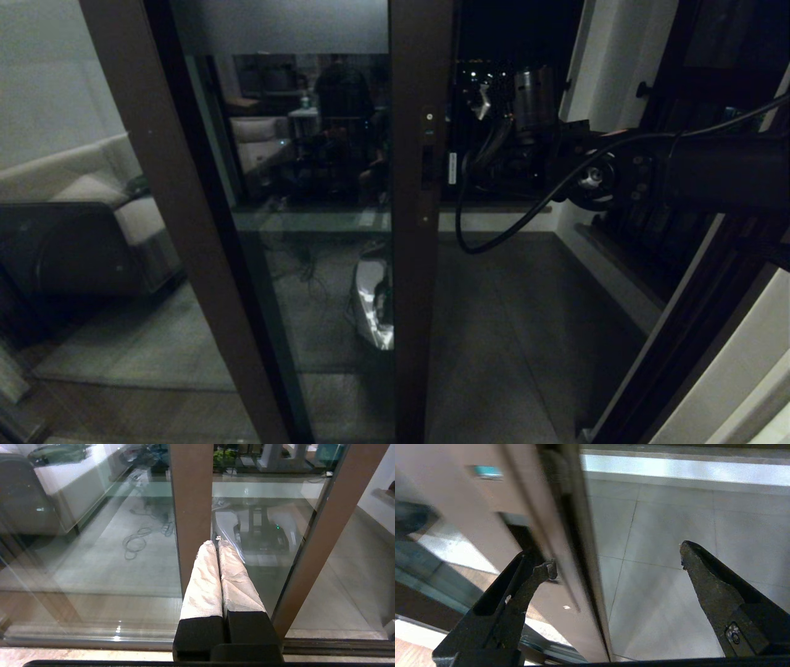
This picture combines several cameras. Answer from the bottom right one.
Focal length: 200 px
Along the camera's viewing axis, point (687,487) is 1.8 m out.
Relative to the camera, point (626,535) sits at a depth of 1.6 m.
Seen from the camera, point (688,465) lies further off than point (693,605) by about 0.4 m.
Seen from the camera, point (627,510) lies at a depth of 1.7 m.
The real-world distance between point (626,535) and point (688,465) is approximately 0.8 m.
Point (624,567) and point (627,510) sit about 0.6 m from each other.
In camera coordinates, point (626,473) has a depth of 1.8 m.
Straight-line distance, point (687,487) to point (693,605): 1.1 m.
